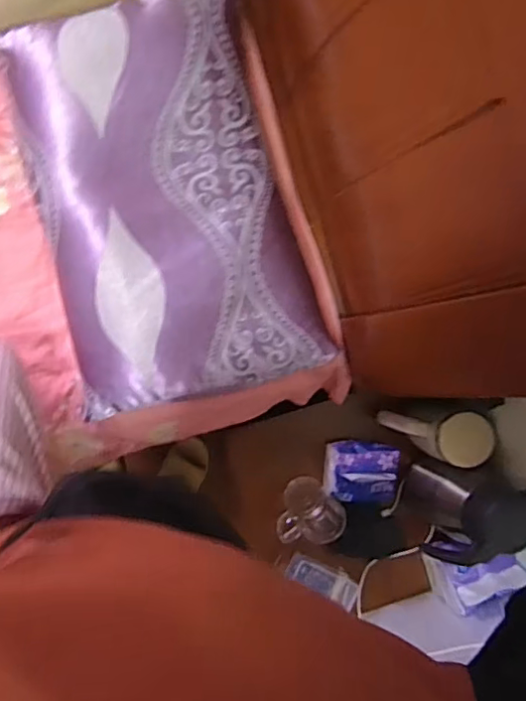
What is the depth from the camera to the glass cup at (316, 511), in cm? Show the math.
Edge pixels: (276, 520), (347, 520)
True size across the view ~ 11.9 cm
Size in the image = 347 - 276 = 71 px
Focal length ~ 560 px
Distance = focal length * true size / size in the image = 560 * 11.9 / 71 = 93.9 cm
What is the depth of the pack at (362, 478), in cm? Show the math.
Edge pixels: (324, 473), (400, 473)
True size across the view ~ 13.4 cm
Size in the image = 400 - 324 = 76 px
Distance = focal length * true size / size in the image = 560 * 13.4 / 76 = 98.7 cm
